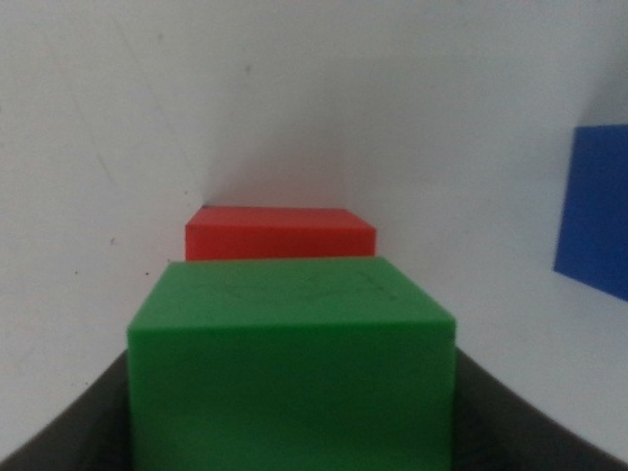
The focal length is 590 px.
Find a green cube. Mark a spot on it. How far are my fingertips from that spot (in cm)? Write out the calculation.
Where the fingertips would meet: pixel (293, 380), depth ≈ 11.9 cm
Green cube: pixel (292, 351), depth ≈ 9.4 cm
Forward = object depth - fingertip depth = 9.4 - 11.9 = -2.5 cm
Right of the fingertips ≈ -0.1 cm
Down from the fingertips ≈ -1.1 cm
Distance = √(forward² + right² + down²) = √((-2.5)² + (-0.1)² + (-1.1)²) = 2.7 cm
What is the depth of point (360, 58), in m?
0.191
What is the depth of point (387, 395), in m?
0.096
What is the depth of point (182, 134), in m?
0.195
